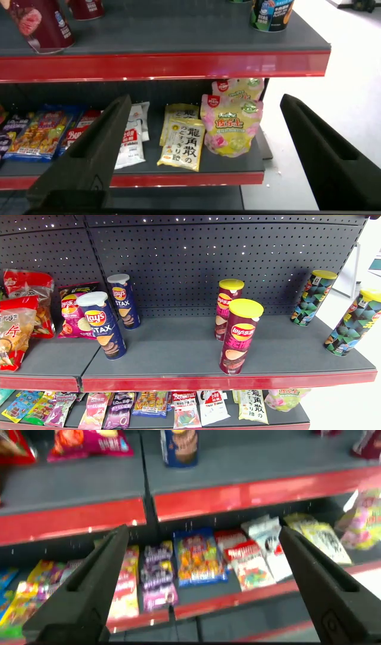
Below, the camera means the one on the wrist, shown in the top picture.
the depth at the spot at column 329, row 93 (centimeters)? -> I'd estimate 160.3 cm.
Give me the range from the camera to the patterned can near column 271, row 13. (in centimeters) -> About 31.4 cm from the camera.
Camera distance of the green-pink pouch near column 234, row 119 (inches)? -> Looks like 22.0 in.
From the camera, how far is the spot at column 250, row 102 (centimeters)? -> Maybe 54.3 cm.
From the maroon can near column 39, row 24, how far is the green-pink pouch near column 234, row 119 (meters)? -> About 0.470 m.
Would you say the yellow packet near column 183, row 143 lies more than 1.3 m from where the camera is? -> No
